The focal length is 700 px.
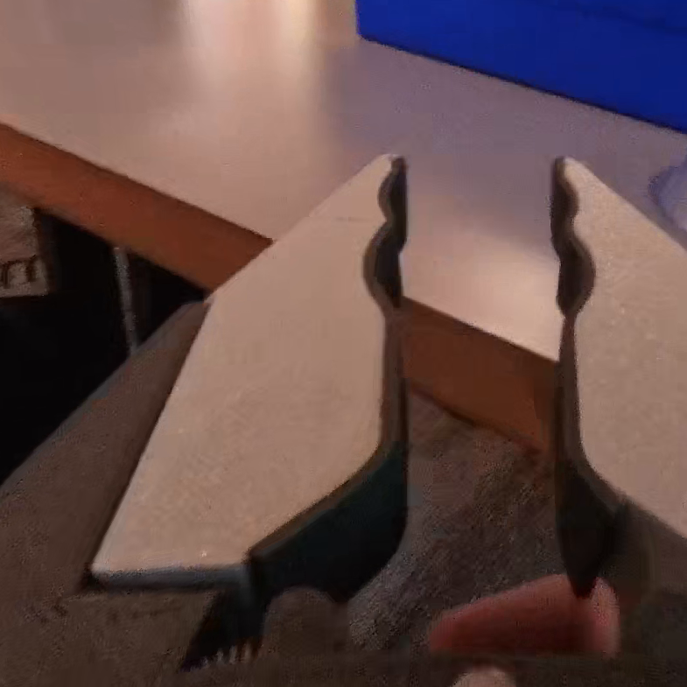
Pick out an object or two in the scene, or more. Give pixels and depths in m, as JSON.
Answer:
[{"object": "blue bin", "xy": [597, 9], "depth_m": 0.317}, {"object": "grey table", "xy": [151, 81], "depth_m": 0.342}]

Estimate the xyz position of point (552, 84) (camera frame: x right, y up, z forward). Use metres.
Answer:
(0.116, 0.143, 0.358)

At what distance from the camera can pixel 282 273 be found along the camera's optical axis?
0.337ft

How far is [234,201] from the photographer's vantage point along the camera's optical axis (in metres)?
0.243

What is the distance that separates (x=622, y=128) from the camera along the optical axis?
1.060ft

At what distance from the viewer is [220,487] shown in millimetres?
77

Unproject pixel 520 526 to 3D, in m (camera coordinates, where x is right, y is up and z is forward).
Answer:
(0.275, -0.268, 1.084)

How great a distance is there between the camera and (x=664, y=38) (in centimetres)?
30.1

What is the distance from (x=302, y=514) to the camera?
73mm

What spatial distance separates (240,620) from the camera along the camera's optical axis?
71mm

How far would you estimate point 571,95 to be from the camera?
0.355 m
